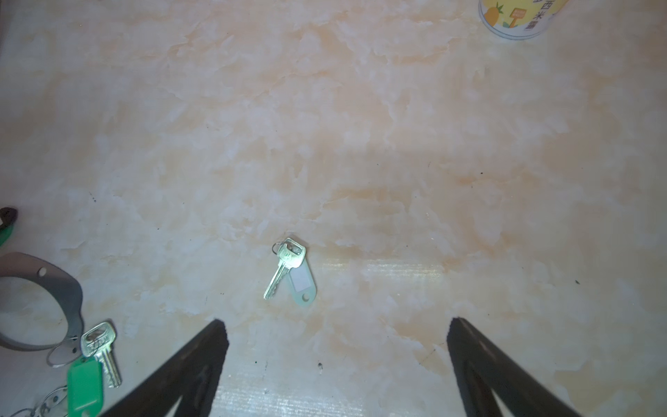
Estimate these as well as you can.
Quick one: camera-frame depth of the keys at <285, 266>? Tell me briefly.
21.2 centimetres, roughly.
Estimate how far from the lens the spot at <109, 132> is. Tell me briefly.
The depth is 26.0 centimetres.
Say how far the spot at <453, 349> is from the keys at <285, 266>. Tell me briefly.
About 15.4 centimetres, straight-line.
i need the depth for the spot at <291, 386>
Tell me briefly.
Somewhere near 19.2 centimetres.
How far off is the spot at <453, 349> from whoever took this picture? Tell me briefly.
It's roughly 8.7 centimetres from the lens.
